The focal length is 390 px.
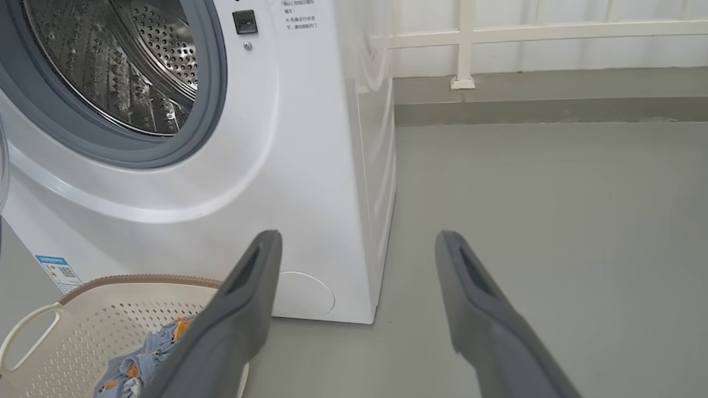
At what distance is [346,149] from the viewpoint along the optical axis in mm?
405

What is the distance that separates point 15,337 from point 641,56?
1.54m

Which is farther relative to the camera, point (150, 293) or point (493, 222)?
point (493, 222)

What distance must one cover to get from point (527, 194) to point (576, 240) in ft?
0.52

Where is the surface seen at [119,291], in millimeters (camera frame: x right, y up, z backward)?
(-345, -136, -571)

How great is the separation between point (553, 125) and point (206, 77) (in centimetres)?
99.4

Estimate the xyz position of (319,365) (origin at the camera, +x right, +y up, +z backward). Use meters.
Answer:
(-0.050, -0.235, -0.565)

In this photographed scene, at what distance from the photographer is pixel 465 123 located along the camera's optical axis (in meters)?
1.14

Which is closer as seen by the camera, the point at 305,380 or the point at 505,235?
the point at 305,380

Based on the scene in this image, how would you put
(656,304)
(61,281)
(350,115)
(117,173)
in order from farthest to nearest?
(61,281)
(656,304)
(117,173)
(350,115)

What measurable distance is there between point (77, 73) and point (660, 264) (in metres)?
0.94

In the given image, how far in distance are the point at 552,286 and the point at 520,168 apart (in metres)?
0.36

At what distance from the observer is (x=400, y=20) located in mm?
1118

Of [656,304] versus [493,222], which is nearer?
[656,304]

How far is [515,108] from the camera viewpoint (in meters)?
1.10

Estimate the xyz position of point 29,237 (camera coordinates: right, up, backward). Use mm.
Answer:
(-518, -63, -606)

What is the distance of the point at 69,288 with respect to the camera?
676 mm

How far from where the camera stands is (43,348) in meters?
0.51

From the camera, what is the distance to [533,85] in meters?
1.15

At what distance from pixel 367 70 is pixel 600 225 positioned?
1.817ft

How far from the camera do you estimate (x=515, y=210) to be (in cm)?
80.5

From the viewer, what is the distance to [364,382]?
53.8 cm

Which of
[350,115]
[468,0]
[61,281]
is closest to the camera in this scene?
[350,115]
